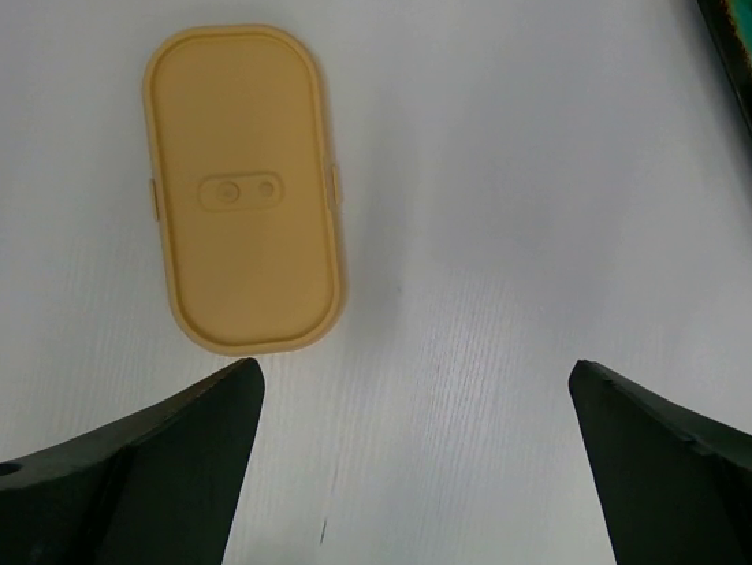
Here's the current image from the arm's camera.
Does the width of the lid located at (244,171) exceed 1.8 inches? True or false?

true

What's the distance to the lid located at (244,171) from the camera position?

30.4 centimetres

